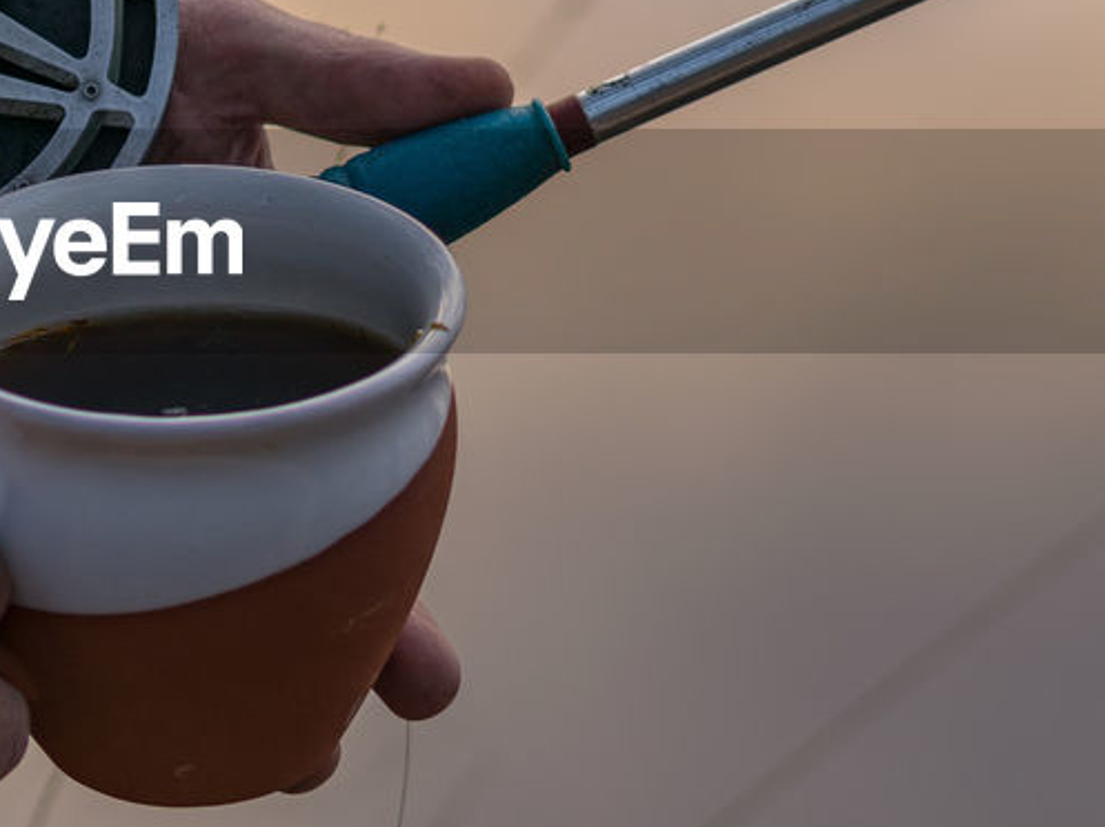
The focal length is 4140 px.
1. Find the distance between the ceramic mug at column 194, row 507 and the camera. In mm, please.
637 mm
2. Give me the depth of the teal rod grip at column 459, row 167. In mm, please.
718 mm
